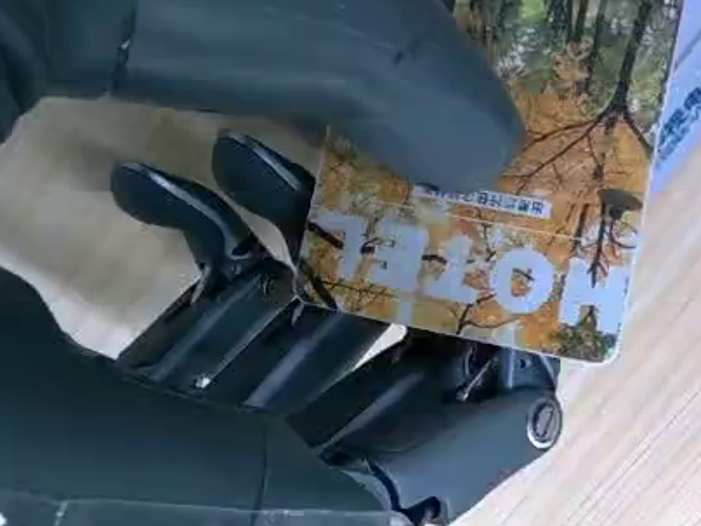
Which is farther away in this picture, the spot at x=672, y=521 or the spot at x=632, y=132? Tell me briefly.
That's the spot at x=672, y=521.
does the camera sit more than 60 mm from the spot at x=554, y=209
Reply YES or NO.
YES.
The spot at x=628, y=106 is how far from the camera? Tell me briefly.
Its depth is about 116 mm.
Depth-wise, the spot at x=176, y=275 or the spot at x=674, y=481: which comes first? Tell me briefly.
The spot at x=176, y=275 is in front.
Tell me how far it is between the spot at x=632, y=132 and the spot at x=672, y=521. Tell me briefly.
I get 164 mm.
Say whether the spot at x=98, y=325 is located less than 400 mm from the camera that shot this. Reply YES or NO.
YES.
How far apart, point to point, are the spot at x=554, y=209 and the spot at x=98, y=325? Tell me briefly.
Somewhere around 110 mm.
